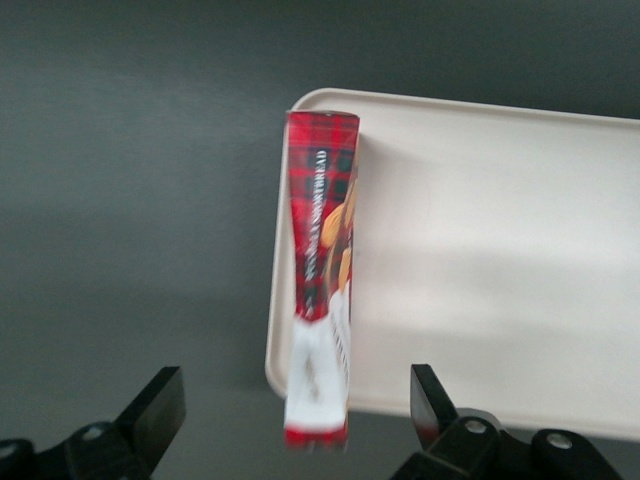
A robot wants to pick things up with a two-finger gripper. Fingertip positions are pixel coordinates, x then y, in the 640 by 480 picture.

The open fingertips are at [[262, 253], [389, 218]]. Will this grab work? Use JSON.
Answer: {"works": true}

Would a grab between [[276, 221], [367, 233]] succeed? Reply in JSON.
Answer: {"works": true}

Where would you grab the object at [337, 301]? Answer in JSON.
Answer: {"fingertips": [[281, 279], [361, 281]]}

